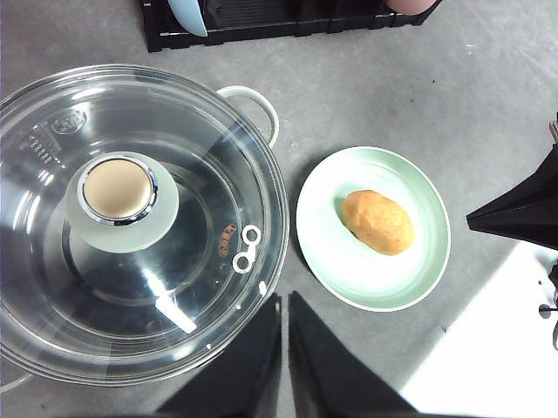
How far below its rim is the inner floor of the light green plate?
22 millimeters

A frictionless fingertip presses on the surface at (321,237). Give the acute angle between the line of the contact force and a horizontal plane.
87 deg

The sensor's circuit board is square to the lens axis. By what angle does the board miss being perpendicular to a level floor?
70 deg

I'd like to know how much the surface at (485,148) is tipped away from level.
0 deg

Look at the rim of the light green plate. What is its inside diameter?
196 millimeters

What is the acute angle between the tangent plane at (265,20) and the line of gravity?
76 deg

